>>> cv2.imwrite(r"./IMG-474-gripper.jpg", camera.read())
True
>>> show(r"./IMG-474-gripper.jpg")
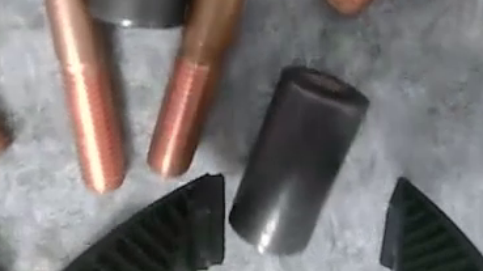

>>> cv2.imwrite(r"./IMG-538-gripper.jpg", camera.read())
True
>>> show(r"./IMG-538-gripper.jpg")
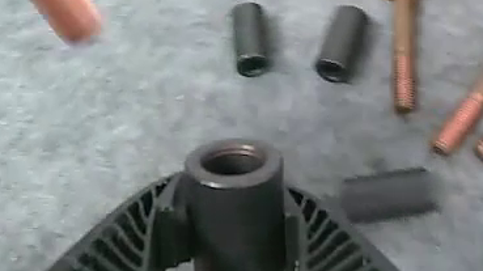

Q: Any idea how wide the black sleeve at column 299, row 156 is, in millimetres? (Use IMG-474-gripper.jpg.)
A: 17
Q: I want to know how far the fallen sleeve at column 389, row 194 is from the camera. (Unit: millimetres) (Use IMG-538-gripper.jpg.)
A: 233
